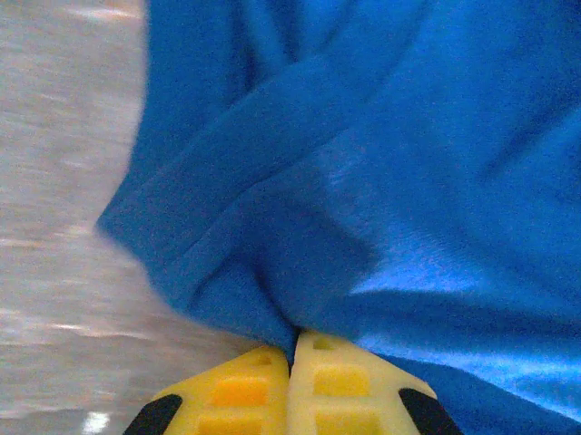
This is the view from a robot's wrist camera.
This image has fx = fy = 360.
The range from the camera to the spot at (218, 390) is 6.8 centimeters.
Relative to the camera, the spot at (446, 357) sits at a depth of 9.6 centimeters.
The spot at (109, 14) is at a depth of 8.8 centimeters.
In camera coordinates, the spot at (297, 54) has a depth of 9.3 centimeters.
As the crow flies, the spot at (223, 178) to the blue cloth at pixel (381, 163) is 4.2 centimeters.
